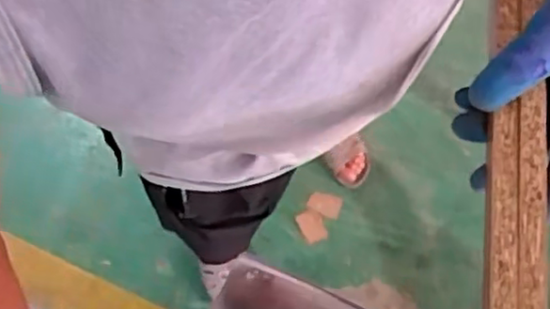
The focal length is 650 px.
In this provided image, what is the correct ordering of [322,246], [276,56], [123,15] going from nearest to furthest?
[123,15], [276,56], [322,246]

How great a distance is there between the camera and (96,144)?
163.1 centimetres

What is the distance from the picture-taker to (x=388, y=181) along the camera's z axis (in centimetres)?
153.4

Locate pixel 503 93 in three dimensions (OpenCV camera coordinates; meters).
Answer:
(0.143, -0.038, 0.401)

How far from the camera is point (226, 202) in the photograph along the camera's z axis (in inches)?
28.25

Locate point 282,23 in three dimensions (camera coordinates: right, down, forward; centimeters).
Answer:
(0.4, -6.2, 31.4)

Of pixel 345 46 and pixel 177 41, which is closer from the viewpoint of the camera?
pixel 177 41

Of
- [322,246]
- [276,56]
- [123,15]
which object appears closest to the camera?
[123,15]

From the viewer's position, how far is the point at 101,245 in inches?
60.16

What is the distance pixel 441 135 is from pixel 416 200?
18.0 centimetres

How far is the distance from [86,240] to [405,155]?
2.531ft

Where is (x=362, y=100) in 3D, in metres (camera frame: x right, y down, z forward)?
(0.063, -0.038, 0.464)

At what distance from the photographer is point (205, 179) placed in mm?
658

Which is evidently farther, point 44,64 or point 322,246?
point 322,246

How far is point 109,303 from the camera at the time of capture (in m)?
1.484

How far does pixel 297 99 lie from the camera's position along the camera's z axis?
0.407 meters

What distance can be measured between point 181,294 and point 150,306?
110mm

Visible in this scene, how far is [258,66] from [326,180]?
1.202 metres

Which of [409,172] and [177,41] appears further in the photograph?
[409,172]

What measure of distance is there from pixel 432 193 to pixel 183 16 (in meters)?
1.327

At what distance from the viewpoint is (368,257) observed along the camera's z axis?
1.450 meters

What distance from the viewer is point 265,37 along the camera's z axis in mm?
317

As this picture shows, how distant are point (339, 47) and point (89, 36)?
148 millimetres
